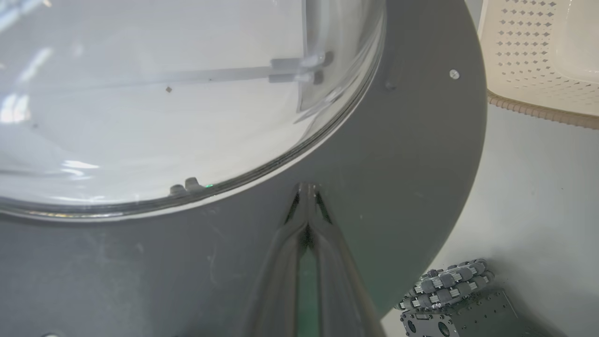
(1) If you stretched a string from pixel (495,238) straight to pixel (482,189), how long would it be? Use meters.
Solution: 0.089 m.
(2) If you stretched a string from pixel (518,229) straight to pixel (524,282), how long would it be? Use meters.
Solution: 0.084 m.
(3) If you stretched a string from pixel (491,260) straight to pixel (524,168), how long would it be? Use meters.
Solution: 0.172 m.
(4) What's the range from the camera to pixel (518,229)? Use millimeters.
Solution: 360 mm.
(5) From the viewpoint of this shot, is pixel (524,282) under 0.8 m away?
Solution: Yes.
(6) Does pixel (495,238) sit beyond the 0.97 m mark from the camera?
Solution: No.
